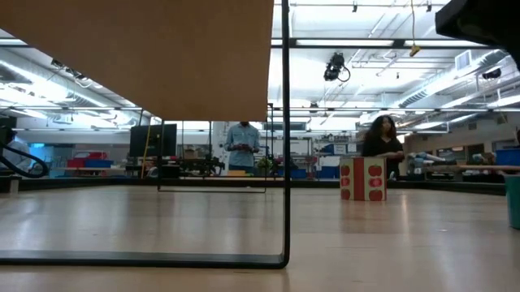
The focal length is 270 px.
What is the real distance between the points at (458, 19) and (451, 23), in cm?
0.5
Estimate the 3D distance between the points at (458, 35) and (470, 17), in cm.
3.3
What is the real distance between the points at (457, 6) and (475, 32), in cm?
2.1
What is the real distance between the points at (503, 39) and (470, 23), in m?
0.02
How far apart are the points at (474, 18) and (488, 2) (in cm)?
1.1
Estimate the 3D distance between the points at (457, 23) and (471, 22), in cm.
1.5
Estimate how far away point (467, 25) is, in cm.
16.4
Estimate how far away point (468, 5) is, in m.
0.16
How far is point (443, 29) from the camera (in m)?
0.18
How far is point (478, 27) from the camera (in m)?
0.16
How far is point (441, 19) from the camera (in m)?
0.18
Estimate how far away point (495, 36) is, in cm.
15.5
